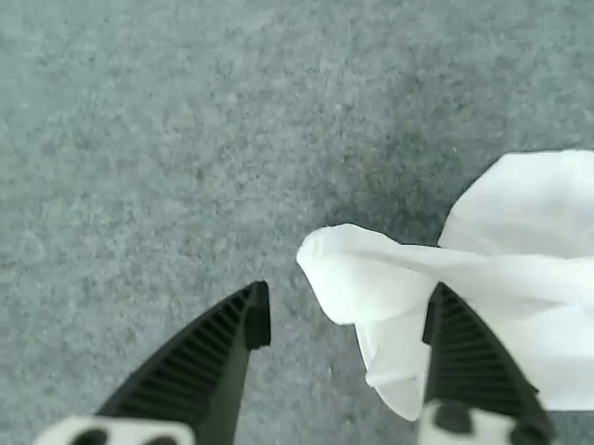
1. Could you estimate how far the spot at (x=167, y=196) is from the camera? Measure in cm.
Maybe 27.3 cm.
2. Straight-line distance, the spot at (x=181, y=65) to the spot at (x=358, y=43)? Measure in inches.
roughly 4.8 in
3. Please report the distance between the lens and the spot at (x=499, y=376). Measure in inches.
It's roughly 3.3 in from the lens.
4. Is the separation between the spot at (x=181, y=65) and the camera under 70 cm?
yes
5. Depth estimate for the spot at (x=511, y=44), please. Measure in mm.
276 mm.
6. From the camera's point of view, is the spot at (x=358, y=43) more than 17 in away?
no
